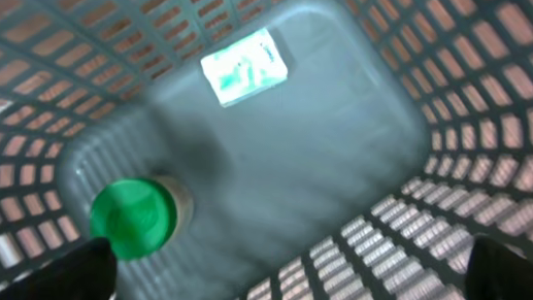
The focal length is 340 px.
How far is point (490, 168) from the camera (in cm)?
24.7
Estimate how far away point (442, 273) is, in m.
0.19
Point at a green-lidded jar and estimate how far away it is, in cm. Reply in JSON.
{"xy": [141, 211], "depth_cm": 26.8}
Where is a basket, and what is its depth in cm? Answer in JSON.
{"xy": [443, 40], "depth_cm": 25.6}
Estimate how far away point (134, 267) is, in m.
0.35
